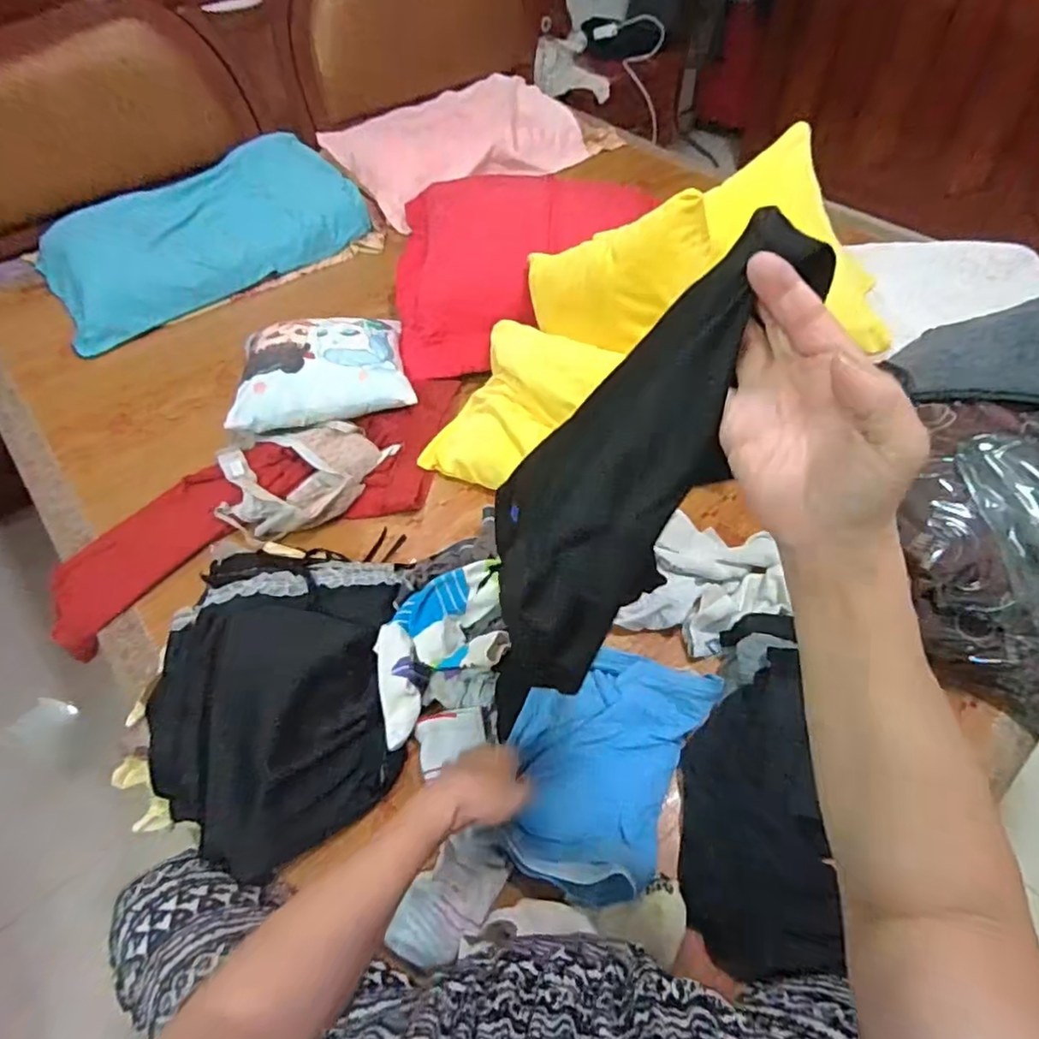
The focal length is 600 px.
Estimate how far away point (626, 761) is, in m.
0.631
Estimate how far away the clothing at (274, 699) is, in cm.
70.9
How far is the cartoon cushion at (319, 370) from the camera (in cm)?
105.3
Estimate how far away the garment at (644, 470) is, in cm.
39.6
